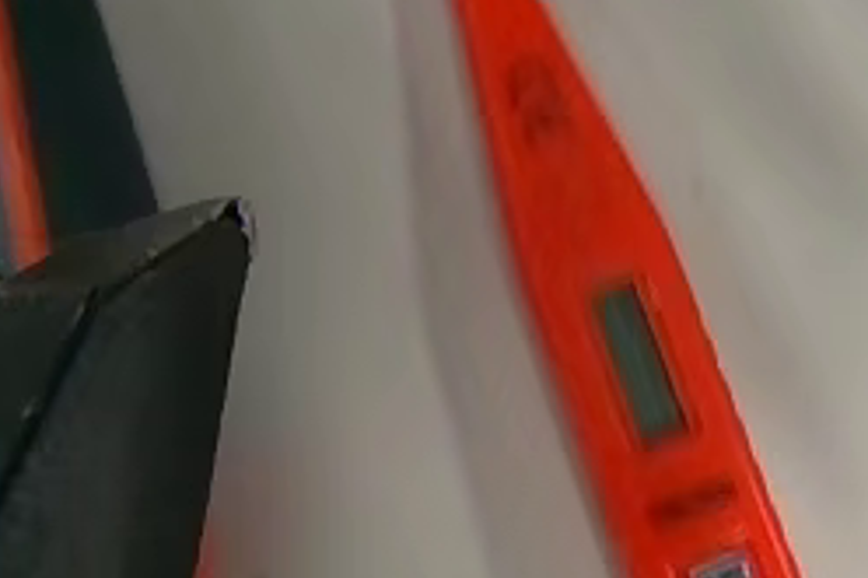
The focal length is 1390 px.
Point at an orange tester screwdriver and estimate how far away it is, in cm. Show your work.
Pixel: (712, 576)
Edges: (531, 303), (675, 248)
Size in the image = sqrt((675 - 531)**2 + (303 - 248)**2) = 154 px
Actual size ~ 1.6 cm
Distance from the camera = focal length * actual size / size in the image = 1390 * 1.6 / 154 = 14.4 cm
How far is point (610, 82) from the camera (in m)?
0.151
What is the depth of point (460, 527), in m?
0.142
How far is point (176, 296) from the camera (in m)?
0.086
